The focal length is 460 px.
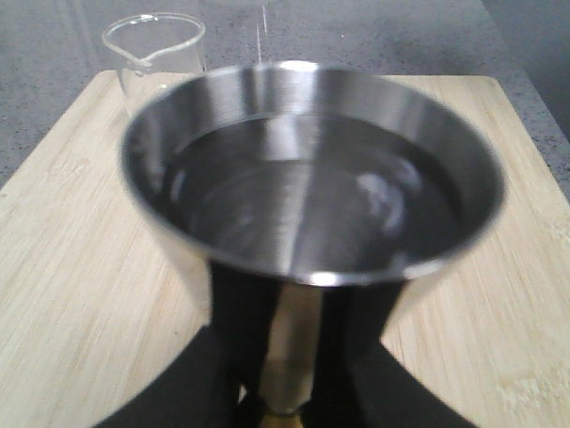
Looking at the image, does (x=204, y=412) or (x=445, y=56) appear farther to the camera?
(x=445, y=56)

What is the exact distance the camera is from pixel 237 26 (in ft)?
1.422

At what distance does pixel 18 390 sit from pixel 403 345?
131mm

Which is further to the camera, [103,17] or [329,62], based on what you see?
[103,17]

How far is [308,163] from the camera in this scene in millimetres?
114

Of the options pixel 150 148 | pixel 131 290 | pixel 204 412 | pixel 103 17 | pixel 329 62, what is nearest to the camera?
pixel 204 412

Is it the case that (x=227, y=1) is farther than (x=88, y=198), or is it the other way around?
(x=227, y=1)

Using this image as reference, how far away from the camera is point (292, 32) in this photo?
1.384ft

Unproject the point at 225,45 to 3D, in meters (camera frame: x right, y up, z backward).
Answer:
(-0.052, 0.148, -0.401)

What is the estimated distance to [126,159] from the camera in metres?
0.086

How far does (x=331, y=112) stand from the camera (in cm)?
11.1

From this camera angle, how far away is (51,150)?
0.257 m

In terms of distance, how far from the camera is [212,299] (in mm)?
69

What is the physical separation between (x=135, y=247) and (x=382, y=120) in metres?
0.135

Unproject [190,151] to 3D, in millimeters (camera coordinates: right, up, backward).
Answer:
(-21, 14, -105)

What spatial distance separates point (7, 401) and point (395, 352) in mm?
130

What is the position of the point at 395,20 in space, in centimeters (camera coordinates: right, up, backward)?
(10.6, 18.6, -43.9)

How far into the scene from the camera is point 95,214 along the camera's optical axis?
22.0 cm

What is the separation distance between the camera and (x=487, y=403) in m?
0.153

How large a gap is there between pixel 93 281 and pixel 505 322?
0.160 metres

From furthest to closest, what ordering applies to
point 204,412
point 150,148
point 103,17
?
1. point 103,17
2. point 150,148
3. point 204,412

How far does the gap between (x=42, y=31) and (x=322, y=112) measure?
0.424m

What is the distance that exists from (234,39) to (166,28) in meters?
0.181
